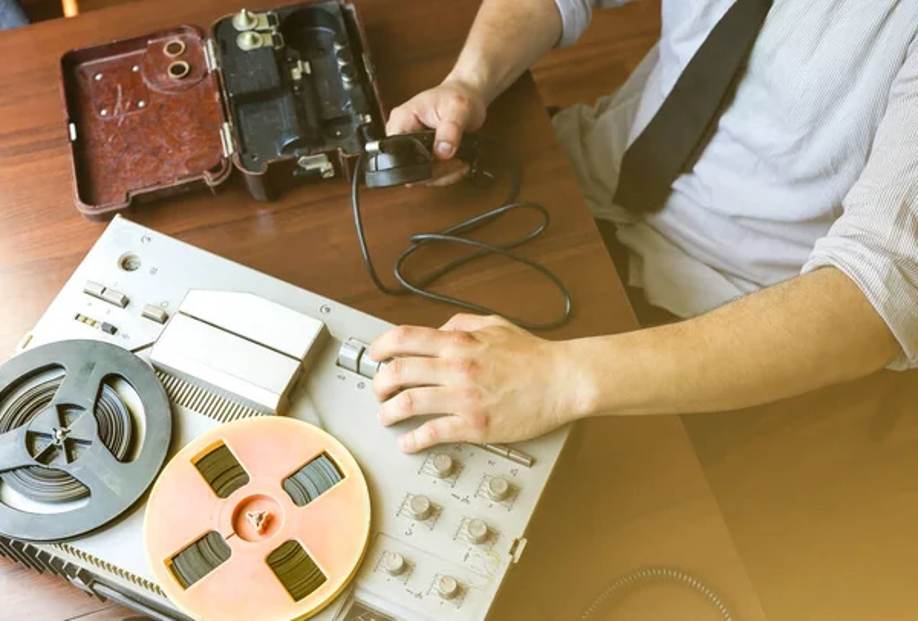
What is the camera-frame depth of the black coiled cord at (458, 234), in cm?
101.3
